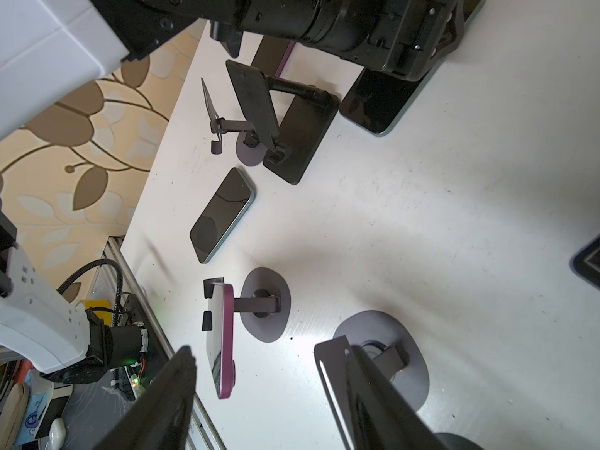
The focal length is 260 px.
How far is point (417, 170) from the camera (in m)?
0.249
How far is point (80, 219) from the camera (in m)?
0.627
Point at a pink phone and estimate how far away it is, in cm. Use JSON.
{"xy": [219, 328], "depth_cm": 19.2}
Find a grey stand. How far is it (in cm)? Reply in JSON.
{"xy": [262, 304], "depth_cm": 31.0}
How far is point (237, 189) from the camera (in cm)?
39.2
